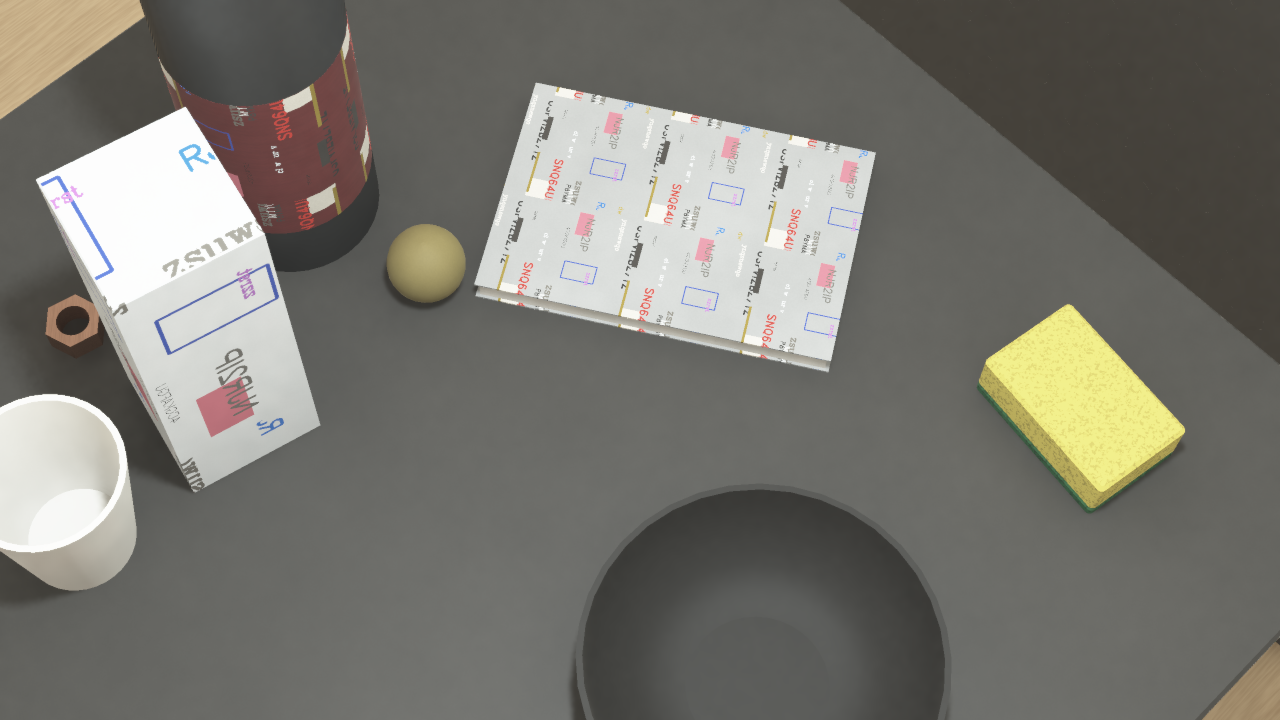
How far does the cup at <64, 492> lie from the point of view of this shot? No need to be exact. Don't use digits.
one hundred two centimetres
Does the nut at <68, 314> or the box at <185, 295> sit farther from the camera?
the nut
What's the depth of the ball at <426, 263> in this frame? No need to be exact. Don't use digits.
one hundred four centimetres
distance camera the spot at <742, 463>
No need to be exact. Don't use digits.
one hundred three centimetres
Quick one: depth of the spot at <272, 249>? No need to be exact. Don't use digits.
one hundred six centimetres
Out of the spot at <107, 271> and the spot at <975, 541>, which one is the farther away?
the spot at <975, 541>
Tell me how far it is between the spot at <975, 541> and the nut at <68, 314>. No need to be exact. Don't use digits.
forty-seven centimetres
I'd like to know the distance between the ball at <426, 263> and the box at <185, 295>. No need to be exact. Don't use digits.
nineteen centimetres
